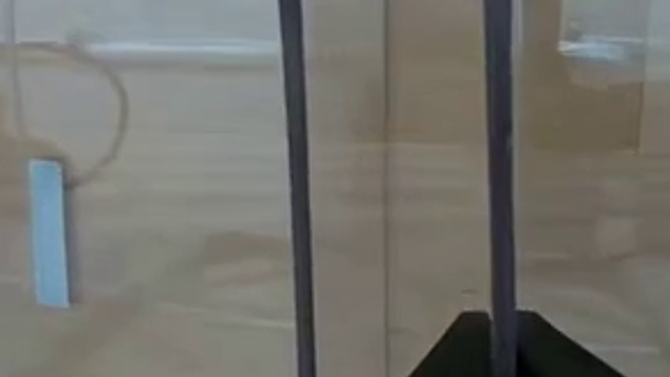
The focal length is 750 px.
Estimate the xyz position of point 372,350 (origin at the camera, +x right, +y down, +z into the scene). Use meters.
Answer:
(0.010, 0.040, 0.185)

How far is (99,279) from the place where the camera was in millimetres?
203

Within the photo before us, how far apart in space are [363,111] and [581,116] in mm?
49

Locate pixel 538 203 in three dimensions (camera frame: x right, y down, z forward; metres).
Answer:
(0.046, 0.003, 0.165)

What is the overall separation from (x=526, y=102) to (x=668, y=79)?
0.030 metres

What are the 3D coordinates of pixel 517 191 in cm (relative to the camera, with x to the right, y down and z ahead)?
(4.2, 0.1, 16.5)

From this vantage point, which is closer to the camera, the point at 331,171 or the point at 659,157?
the point at 659,157

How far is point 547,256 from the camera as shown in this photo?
0.167 metres

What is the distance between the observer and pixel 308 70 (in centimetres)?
17.3

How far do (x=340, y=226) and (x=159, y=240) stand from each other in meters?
0.048

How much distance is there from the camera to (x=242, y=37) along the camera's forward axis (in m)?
0.176

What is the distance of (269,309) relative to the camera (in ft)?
0.624

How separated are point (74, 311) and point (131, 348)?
1.8 centimetres

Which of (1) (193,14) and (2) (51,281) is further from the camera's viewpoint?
(2) (51,281)

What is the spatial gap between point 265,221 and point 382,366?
0.152 ft

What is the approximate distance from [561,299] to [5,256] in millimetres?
146

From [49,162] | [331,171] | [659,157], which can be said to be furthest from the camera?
[49,162]

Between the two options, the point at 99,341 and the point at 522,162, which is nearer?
the point at 522,162

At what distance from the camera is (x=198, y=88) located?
7.16 inches

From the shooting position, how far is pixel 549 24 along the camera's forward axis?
15.5 cm

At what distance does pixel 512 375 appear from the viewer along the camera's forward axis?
8.5 centimetres

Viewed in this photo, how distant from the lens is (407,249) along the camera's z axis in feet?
0.578

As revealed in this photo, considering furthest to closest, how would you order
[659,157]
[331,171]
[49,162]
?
[49,162] → [331,171] → [659,157]
